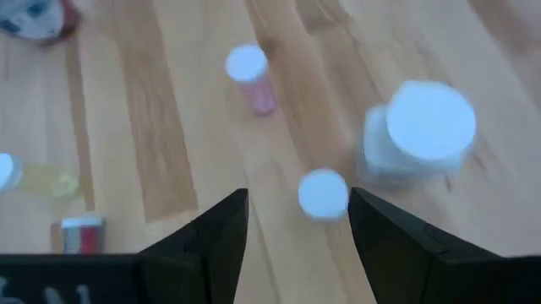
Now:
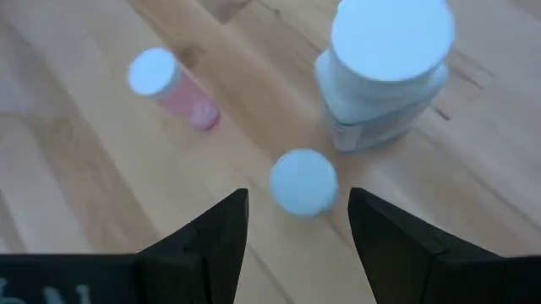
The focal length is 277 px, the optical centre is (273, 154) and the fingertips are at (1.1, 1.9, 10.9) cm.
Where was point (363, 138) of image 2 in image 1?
[380, 178]
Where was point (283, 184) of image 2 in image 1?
[310, 191]
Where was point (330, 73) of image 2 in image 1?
[375, 129]
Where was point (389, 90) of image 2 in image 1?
[411, 161]
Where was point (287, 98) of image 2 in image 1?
[334, 119]
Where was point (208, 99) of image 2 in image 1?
[273, 93]
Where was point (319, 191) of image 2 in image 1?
[332, 207]
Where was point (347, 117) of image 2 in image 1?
[374, 160]
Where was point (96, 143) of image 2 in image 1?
[170, 89]
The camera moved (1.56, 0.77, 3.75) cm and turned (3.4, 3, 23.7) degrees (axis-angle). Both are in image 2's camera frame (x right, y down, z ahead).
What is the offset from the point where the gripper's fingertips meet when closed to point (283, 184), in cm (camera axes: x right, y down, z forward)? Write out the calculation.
Same point in image 1: (310, 191)
Lens distortion: small
With the camera's turn undone = (310, 191) rotated by (-3.4, -3, -23.7) degrees = (311, 192)
Parallax in x = 311 - 283 = 28 px
Pixels from centre = 311 - 273 = 38 px
Depth = (focal length * move right - pixels from centre * move ahead) / parallax = (277 * 1.56 - 38 * 3.75) / 28 = (432.12 - 142.5) / 28 = 289.62 / 28 = 10.3 cm
Right of the camera = (x - centre x) * depth / focal length = (283 - 273) * 10.3 / 277 = 0.4 cm
Down from the camera = (y - centre y) * depth / focal length = (184 - 154) * 10.3 / 277 = 1.1 cm
Offset = (right, down, depth) - fingertips = (0.4, 1.1, 10.3) - (1.1, 1.9, 10.9) = (-0.7, -0.8, -0.6) cm
If I closed now, would that point be between the fingertips? yes
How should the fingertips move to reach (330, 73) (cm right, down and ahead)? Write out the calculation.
Same point in image 1: (375, 129)
Lens distortion: small
With the camera's turn undone = (375, 129) rotated by (-3.4, -3, -23.7) degrees = (344, 110)
Parallax in y = 110 - 73 = 37 px
Pixels from centre = 110 - 154 = -44 px
Depth = (focal length * move down - pixels from centre * move ahead) / parallax = (277 * 0.77 - (-44) * 3.75) / 37 = (213.29 - (-165)) / 37 = 378.29 / 37 = 10.2 cm
Right of the camera = (x - centre x) * depth / focal length = (330 - 273) * 10.2 / 277 = 2.1 cm
Down from the camera = (y - centre y) * depth / focal length = (73 - 154) * 10.2 / 277 = -3.0 cm
Offset = (right, down, depth) - fingertips = (2.1, -3.0, 10.2) - (1.1, 1.9, 10.9) = (1.0, -4.9, -0.7) cm
If I closed now, would that point be between the fingertips? no
